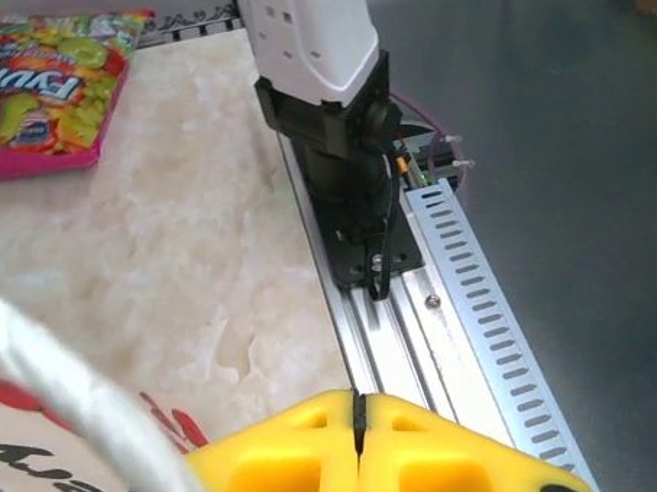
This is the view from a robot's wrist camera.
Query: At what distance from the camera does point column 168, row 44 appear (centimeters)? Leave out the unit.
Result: 59.6
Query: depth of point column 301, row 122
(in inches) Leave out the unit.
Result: 14.4
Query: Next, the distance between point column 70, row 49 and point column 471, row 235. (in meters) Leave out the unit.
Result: 0.400
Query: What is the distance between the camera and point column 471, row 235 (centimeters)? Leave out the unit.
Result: 45.8
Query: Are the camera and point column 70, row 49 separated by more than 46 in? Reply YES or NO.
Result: NO
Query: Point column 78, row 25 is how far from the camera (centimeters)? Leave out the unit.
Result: 56.0
